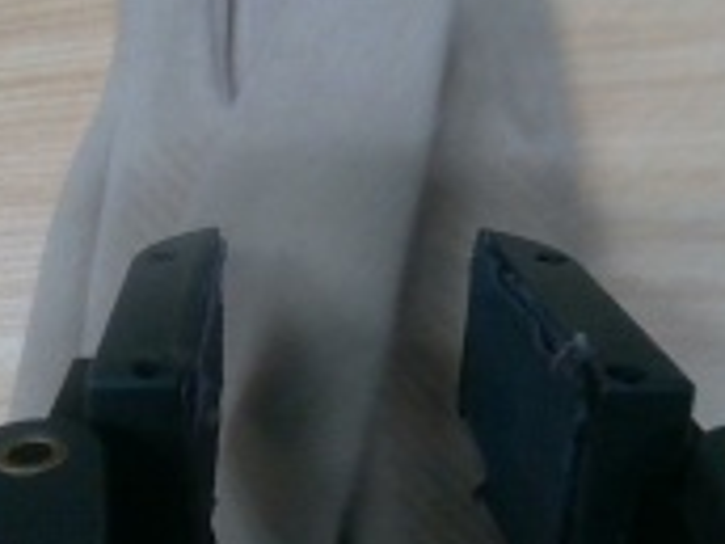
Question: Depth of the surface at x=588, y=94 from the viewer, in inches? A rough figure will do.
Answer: The surface at x=588, y=94 sits about 6 in away.

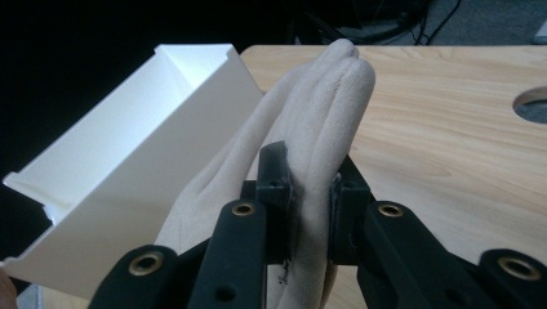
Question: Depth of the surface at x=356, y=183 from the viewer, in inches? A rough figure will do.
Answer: The surface at x=356, y=183 sits about 3 in away.

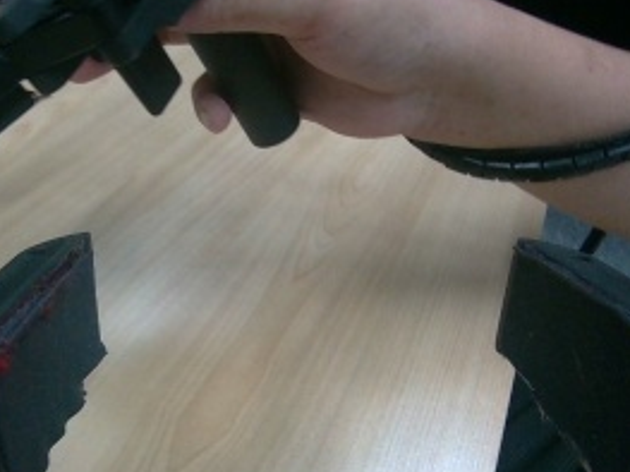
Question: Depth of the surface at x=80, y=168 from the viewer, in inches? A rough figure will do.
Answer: The surface at x=80, y=168 sits about 13 in away.

